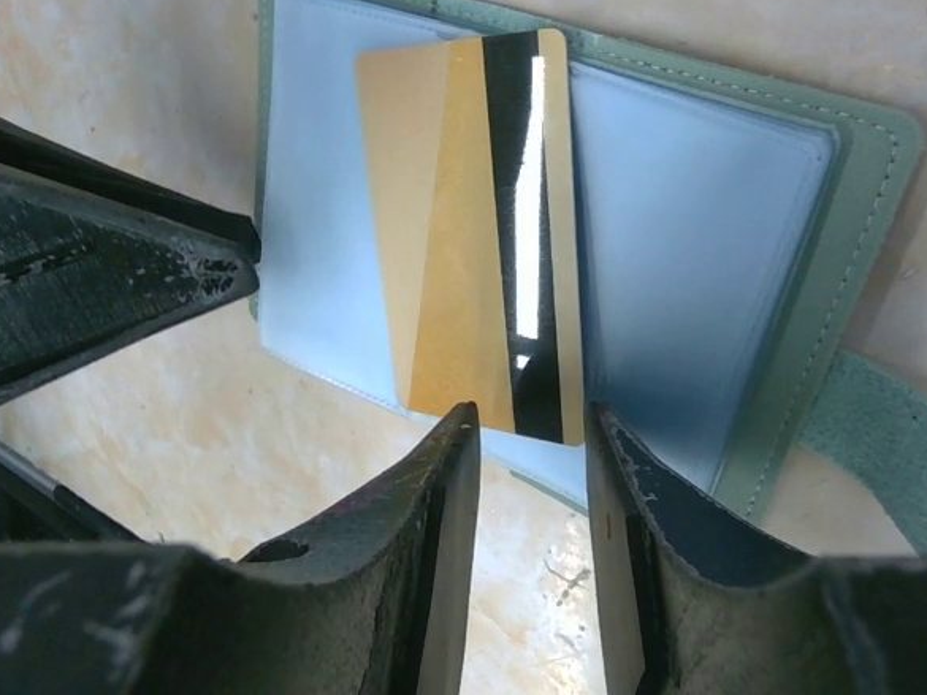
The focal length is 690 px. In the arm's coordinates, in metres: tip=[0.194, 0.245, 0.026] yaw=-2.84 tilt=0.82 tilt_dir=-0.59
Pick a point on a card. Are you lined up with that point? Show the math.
Card: at (465, 100)
Spot straight below the gripper: (540, 410)
Error right in the image ≈ -0.015 m
Error up in the image ≈ 0.065 m
Image right, in the arm's axes = (cos(yaw), sin(yaw)) = (cos(-2.84), sin(-2.84)) = (-0.955, -0.297)
Image up, in the arm's axes = (-sin(yaw), cos(yaw)) = (0.297, -0.955)
Move = error right × image right + error up × image up = -0.015 × (-0.955, -0.297) + 0.065 × (0.297, -0.955) = (0.034, -0.058) m
New position = tip + move = (0.194, 0.245) + (0.034, -0.058) = (0.228, 0.187) m
Length of the move = √(0.034² + (-0.058)²) = 0.067 m
Lined up (within 0.02 m)? 0.067 ≥ 0.02, so no
